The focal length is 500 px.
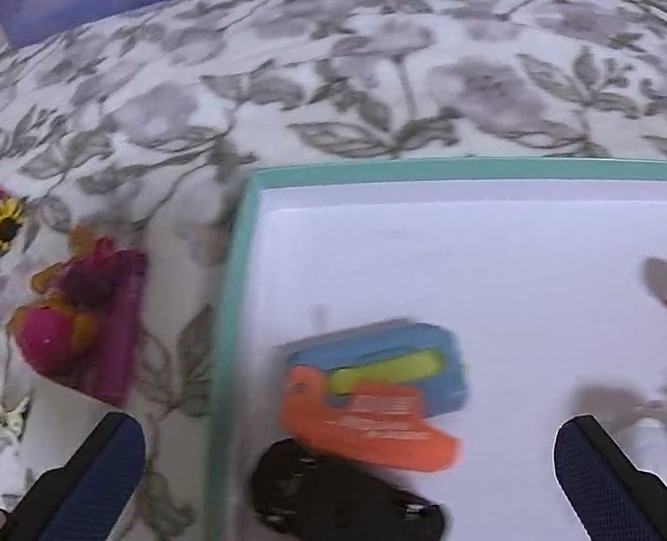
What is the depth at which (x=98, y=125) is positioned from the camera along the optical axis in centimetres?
29.2

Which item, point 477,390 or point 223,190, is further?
point 223,190

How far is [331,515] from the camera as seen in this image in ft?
0.52

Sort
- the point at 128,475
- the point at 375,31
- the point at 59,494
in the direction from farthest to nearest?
the point at 375,31, the point at 128,475, the point at 59,494

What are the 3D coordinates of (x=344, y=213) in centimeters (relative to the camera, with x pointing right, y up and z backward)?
(0.6, 2.8, -24.3)

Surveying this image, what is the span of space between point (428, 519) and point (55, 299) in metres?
0.19

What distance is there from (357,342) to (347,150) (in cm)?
11.8

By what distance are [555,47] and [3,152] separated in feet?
1.37

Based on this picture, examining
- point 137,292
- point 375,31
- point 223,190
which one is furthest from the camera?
point 375,31

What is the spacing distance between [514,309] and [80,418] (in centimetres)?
19.7

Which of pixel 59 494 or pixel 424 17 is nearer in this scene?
pixel 59 494

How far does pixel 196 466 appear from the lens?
0.20 metres

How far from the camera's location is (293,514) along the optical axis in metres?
0.16

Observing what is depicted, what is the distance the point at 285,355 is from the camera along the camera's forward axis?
21.5 centimetres

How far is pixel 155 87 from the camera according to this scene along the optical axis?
318 millimetres

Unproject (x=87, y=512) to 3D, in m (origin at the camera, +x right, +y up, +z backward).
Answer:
(-0.047, -0.045, -0.077)

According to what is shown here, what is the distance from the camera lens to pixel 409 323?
8.40 inches

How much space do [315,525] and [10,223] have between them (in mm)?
255

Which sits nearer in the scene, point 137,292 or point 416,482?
point 416,482

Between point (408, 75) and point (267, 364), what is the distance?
0.633 ft

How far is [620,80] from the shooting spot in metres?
0.27

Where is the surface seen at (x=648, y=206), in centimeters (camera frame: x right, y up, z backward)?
(16.6, 3.4, -22.2)

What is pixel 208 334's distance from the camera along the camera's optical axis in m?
0.23
